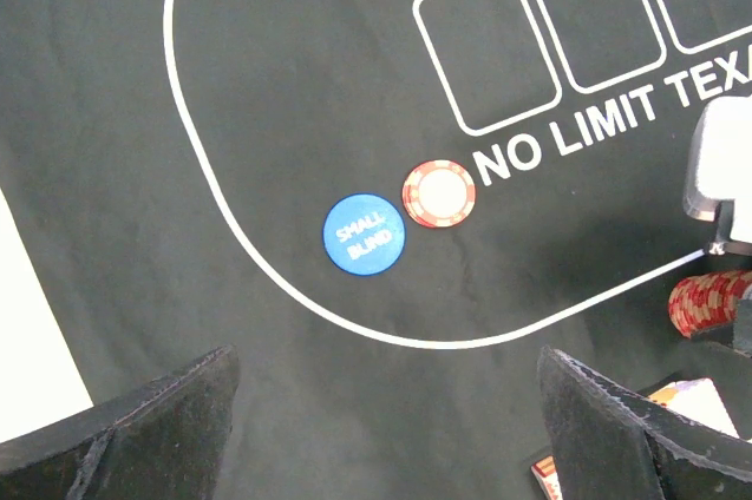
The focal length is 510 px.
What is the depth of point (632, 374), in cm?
32.7
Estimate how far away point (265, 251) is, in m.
0.300
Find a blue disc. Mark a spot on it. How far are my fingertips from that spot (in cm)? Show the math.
Where the fingertips would meet: at (387, 359), depth ≈ 14.8 cm
Blue disc: at (364, 224), depth ≈ 30.3 cm
Ahead = object depth - fingertip depth = 30.3 - 14.8 = 15.5 cm
Right of the fingertips ≈ -2.3 cm
Down from the fingertips ≈ -5.5 cm
Distance = sqrt(ahead^2 + right^2 + down^2) = sqrt(15.5^2 + (-2.3)^2 + (-5.5)^2) = 16.6 cm
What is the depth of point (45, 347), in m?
0.284
